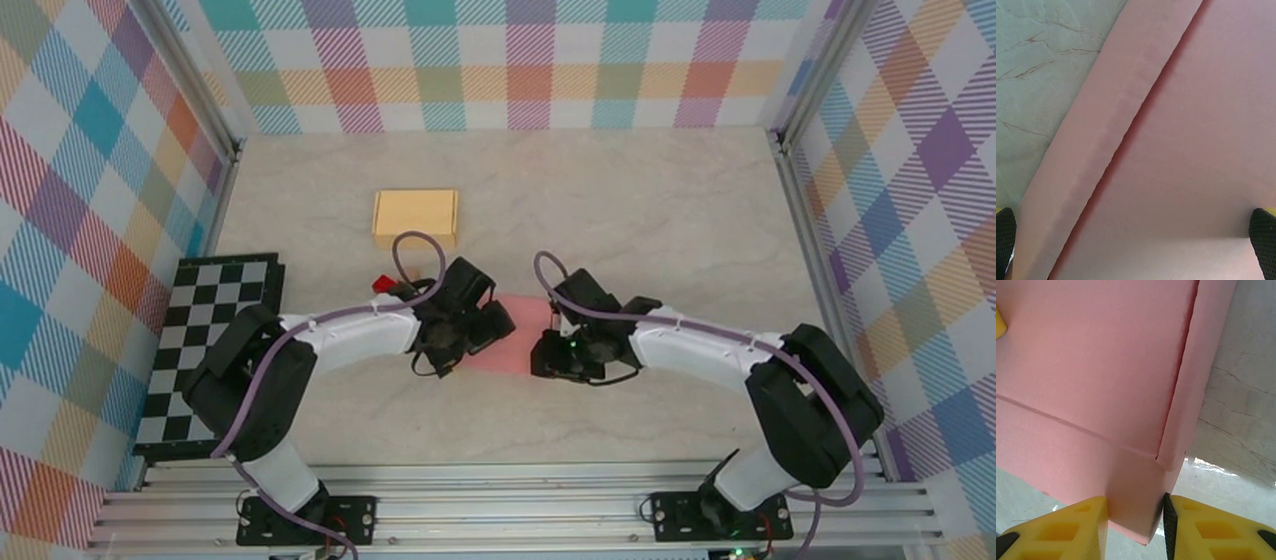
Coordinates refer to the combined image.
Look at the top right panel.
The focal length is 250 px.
From where this photo was taken, how far away is the paper box at (1237,131) in cm?
=> Approx. 9.4 cm
Determine the vertical component, in the gripper camera image, of the paper box at (1237,131)'s offset from the gripper's pointing line. Measure in cm.
=> Up by 2.9 cm
The gripper must shift which way to line up with the paper box at (1237,131), left or right?
=> Right
